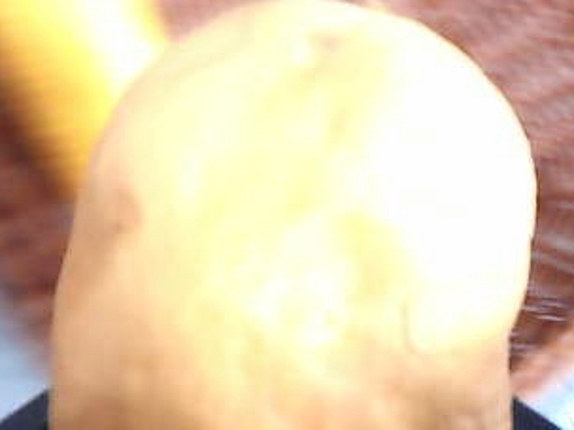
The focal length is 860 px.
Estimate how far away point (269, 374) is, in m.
0.094
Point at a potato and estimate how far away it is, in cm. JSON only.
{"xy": [295, 274], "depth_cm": 9.2}
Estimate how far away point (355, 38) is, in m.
0.099
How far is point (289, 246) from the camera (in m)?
0.092
